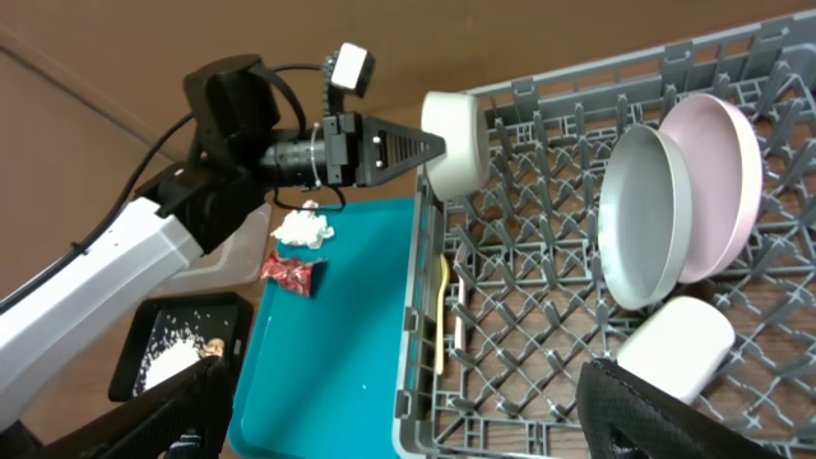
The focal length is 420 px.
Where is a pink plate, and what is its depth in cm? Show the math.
Location: (706, 125)
Edge pixels: (703, 94), (726, 265)
Size in the image = sqrt((726 - 703)^2 + (265 - 94)^2) = 173 px
True size: about 16.0 cm
Distance = focal length * true size / size in the image = 420 * 16.0 / 173 = 38.8 cm
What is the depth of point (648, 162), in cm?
42.3
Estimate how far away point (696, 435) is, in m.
0.058
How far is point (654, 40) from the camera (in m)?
0.628
